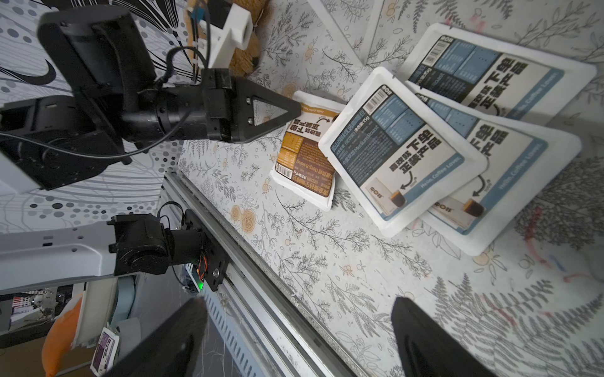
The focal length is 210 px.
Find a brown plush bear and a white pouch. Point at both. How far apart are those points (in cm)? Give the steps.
Brown plush bear: at (246, 59), depth ~ 37.6 cm
White pouch: at (401, 161), depth ~ 18.8 cm
Offset across the image ~ 26.7 cm
Depth offset = 37.6 - 18.8 = 18.8 cm
Distance = sqrt(offset across the image**2 + depth offset**2) = sqrt(26.7**2 + 18.8**2) = 32.7 cm
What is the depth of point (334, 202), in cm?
26.2
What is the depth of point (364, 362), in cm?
21.9
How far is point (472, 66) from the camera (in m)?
0.18
